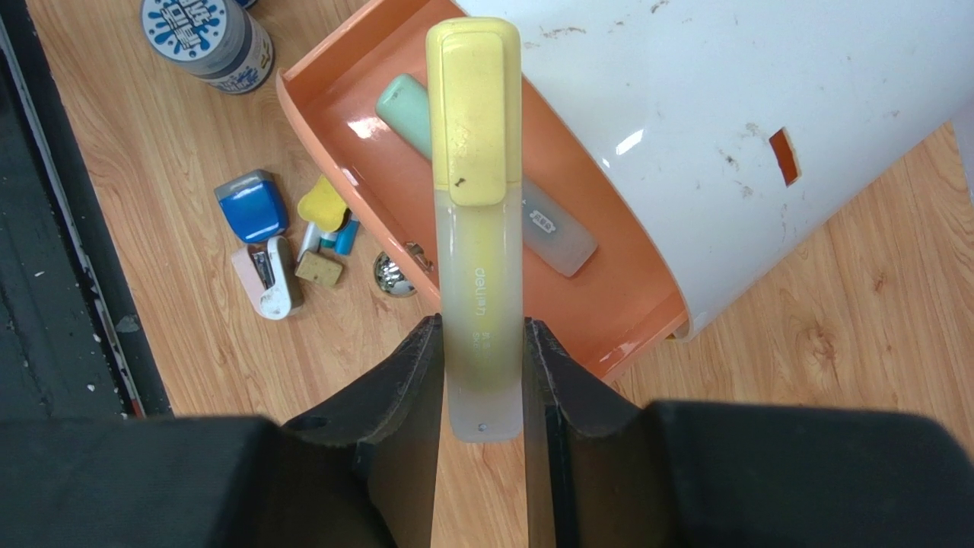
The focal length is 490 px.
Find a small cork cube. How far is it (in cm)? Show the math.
Pixel: (319, 269)
Opposite edges: (300, 262), (338, 278)
Size in pixels = sqrt((338 - 300)^2 + (278 - 262)^2) = 41 px
Real size ≈ 3.2 cm
Distance = focal length * real size / size in pixels = 490 * 3.2 / 41 = 38.2 cm
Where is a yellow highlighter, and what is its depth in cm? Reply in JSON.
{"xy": [472, 43], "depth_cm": 11.4}
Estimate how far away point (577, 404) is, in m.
0.081
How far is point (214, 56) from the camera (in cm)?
34.1
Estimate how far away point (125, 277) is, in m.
0.431
